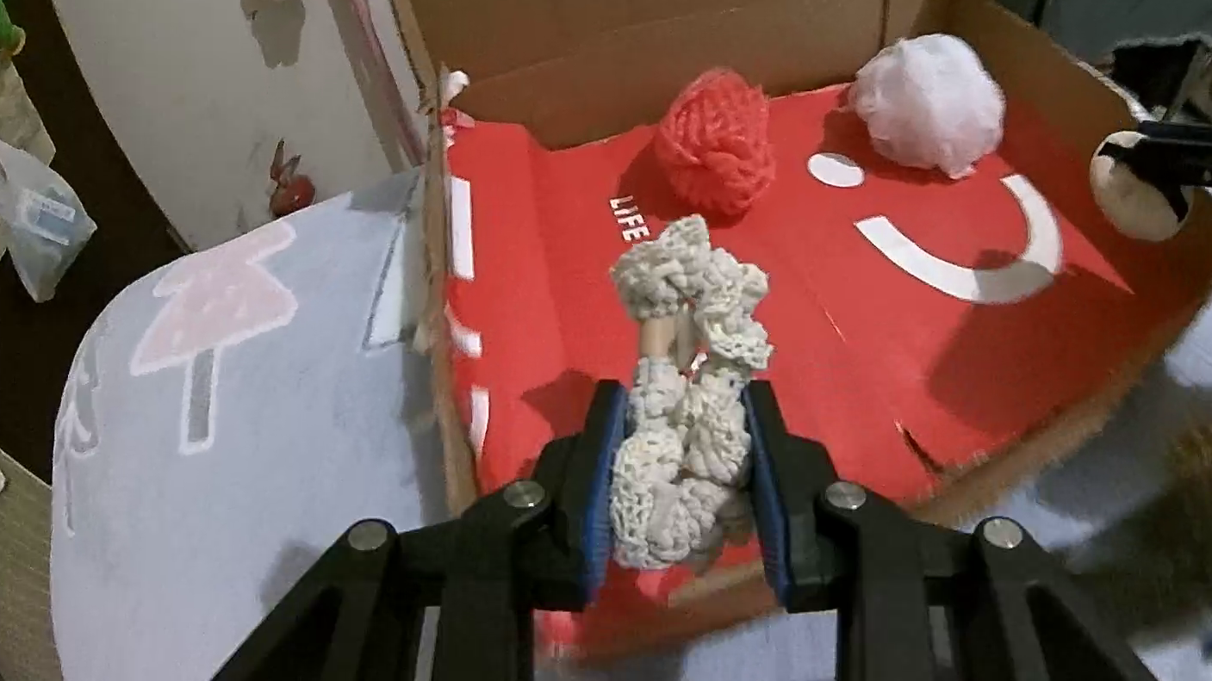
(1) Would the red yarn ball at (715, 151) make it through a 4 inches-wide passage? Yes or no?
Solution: Yes.
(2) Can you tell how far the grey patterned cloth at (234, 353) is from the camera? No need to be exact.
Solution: 8 inches.
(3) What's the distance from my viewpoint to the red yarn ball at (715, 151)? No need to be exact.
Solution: 9 inches.
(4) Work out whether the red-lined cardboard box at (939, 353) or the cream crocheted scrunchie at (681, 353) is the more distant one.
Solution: The red-lined cardboard box.
